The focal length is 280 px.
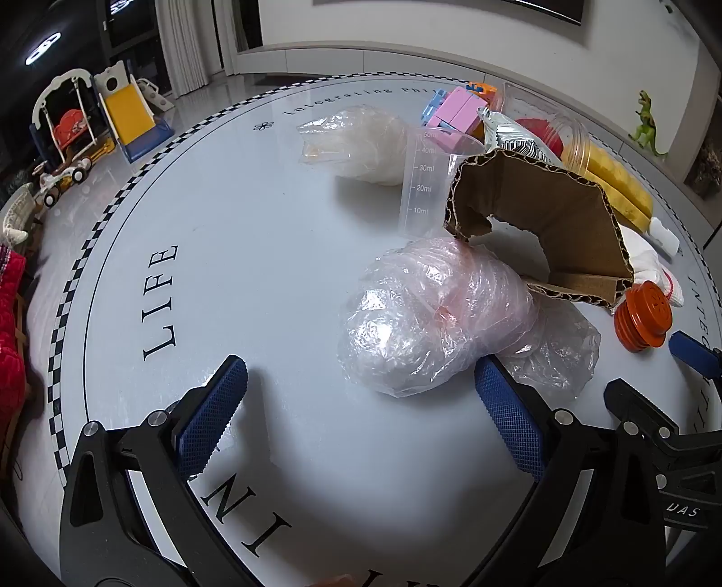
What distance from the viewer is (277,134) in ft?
0.786

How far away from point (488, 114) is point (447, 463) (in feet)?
0.495

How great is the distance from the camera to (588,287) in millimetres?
73

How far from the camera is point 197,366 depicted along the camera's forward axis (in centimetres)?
11.0

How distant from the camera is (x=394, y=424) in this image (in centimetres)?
9.9

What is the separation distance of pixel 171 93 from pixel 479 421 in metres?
3.628

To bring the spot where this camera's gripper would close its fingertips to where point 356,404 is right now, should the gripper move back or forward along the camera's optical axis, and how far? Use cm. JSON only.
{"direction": "back", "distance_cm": 2.7}

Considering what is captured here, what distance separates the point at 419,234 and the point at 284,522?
156 mm

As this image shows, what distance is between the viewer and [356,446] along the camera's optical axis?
94 millimetres

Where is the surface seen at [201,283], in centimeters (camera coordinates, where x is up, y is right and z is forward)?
(0.3, -9.0, 13.7)

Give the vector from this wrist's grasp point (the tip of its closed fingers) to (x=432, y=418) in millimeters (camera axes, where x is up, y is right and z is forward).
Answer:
(-17, 28, -30)

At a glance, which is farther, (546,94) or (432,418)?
(546,94)

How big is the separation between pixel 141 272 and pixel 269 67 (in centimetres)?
210.0

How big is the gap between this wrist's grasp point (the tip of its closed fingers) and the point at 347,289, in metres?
0.035

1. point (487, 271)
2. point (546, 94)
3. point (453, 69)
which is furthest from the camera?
point (453, 69)

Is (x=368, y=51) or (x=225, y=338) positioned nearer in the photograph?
(x=225, y=338)

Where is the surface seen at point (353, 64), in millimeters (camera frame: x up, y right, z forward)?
(1205, -50, 1144)

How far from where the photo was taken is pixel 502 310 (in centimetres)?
8.5

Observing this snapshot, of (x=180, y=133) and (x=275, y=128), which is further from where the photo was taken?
(x=180, y=133)

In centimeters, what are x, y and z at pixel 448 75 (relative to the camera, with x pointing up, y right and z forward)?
(94.5, 38.1, 92.6)

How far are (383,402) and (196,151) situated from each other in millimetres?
296

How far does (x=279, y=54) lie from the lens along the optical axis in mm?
1305

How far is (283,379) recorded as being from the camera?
0.109 meters

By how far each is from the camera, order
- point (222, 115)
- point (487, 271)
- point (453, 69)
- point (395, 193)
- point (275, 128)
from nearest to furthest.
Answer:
1. point (487, 271)
2. point (395, 193)
3. point (275, 128)
4. point (222, 115)
5. point (453, 69)

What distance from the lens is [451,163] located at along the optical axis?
132 mm

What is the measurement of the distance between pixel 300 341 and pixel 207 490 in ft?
0.265

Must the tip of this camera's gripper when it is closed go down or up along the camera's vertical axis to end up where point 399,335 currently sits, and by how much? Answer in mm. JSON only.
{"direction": "up", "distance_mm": 20}
